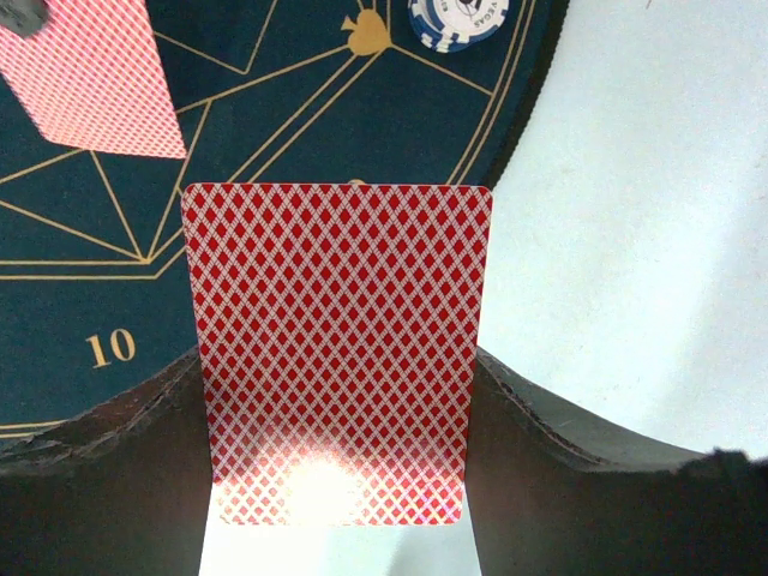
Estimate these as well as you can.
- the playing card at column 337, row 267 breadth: 0.061 meters
